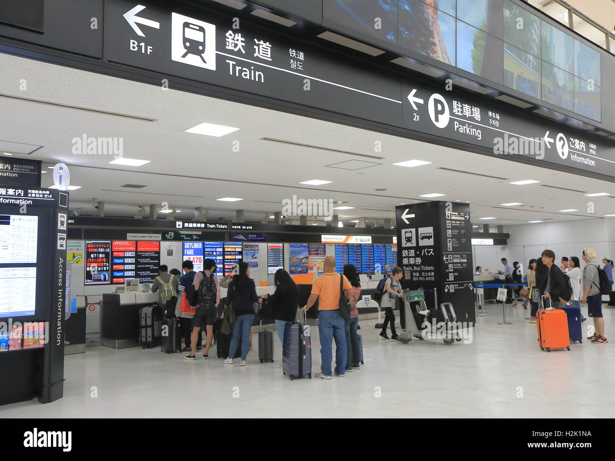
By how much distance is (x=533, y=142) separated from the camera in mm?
6258

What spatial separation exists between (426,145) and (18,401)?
5282 mm

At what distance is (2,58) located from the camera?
9.28 ft

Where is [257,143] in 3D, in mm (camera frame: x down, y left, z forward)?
(-1001, 583, 5438)

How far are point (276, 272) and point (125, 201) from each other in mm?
5486

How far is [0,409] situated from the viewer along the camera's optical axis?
15.7 feet

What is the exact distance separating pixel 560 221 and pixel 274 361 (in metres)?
15.1

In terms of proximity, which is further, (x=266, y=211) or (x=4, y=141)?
(x=266, y=211)

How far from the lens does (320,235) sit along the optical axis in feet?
45.6

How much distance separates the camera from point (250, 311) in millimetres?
6770

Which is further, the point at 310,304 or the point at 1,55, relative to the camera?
the point at 310,304

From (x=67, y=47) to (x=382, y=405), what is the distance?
401 centimetres

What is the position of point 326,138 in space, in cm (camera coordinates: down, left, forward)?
(-100, -21, 513)

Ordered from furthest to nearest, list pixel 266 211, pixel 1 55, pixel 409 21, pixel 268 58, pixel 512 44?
pixel 266 211
pixel 512 44
pixel 409 21
pixel 268 58
pixel 1 55

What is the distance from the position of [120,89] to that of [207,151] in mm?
2326

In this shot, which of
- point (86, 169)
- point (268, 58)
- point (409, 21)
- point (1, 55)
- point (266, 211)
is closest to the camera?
point (1, 55)

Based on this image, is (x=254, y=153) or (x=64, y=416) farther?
(x=254, y=153)

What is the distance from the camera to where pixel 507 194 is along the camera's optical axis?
10.4 metres

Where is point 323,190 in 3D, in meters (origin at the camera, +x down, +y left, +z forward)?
(-0.79, -0.33, 9.38)

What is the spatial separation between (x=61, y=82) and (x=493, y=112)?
4684mm

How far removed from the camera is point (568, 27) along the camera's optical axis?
655 centimetres

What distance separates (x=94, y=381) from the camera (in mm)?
5898

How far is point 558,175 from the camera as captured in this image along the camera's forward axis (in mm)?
7816
